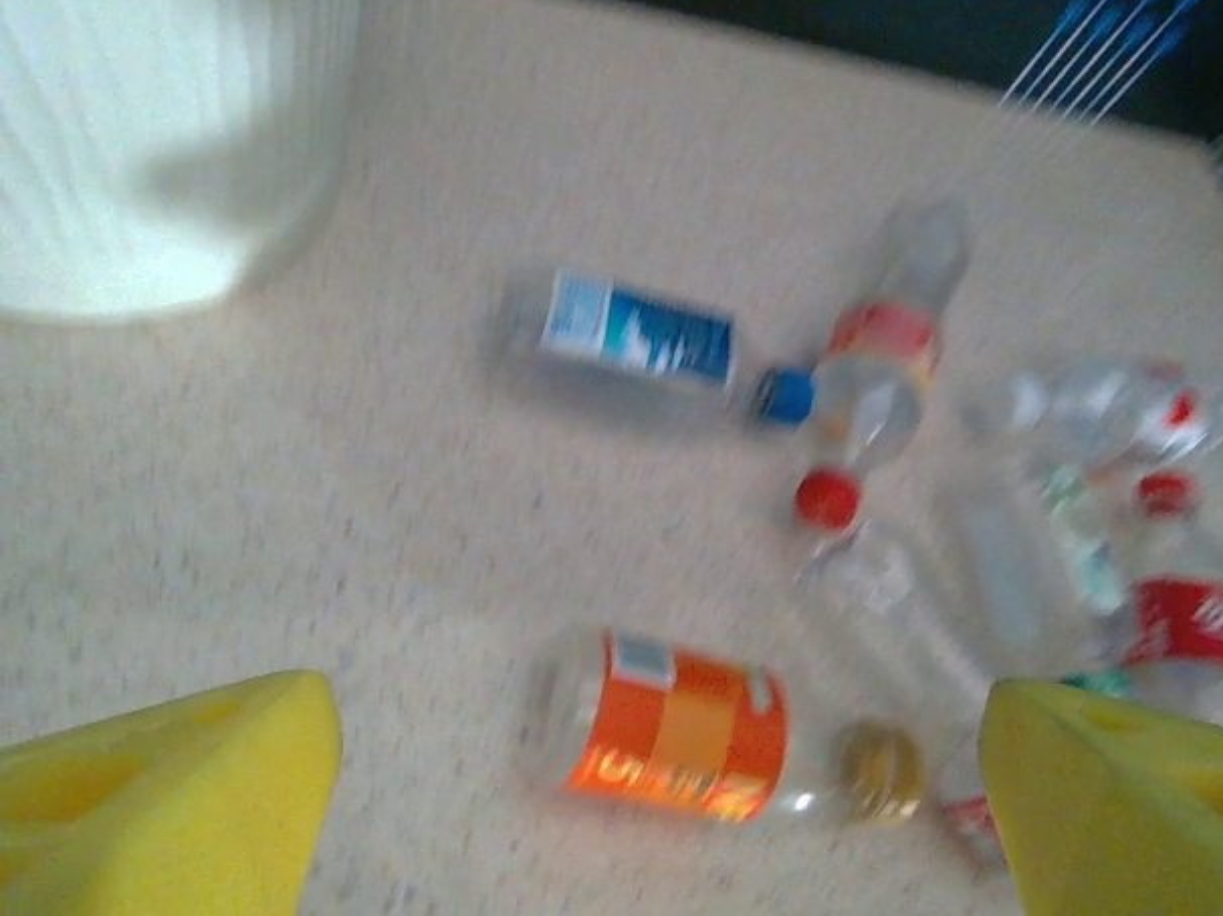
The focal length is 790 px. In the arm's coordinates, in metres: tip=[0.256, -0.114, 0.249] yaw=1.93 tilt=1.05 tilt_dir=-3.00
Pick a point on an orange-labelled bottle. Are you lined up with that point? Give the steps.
Orange-labelled bottle: pixel (683, 739)
Going straight down, the gripper lands at: (434, 841)
Error right in the image: about 0.076 m
Error up in the image: about 0.031 m
Image right, in the arm's axes = (cos(yaw), sin(yaw)) = (cos(1.93), sin(1.93)) = (-0.352, 0.936)
Image up, in the arm's axes = (-sin(yaw), cos(yaw)) = (-0.936, -0.352)
Move = error right * image right + error up * image up = 0.076 * (-0.352, 0.936) + 0.031 * (-0.936, -0.352) = (-0.056, 0.060) m
New position = tip + move = (0.256, -0.114) + (-0.056, 0.060) = (0.200, -0.054) m
Length of the move = sqrt((-0.056)^2 + 0.060^2) = 0.082 m
Lined up (within 0.02 m)? 0.082 >= 0.02, so no
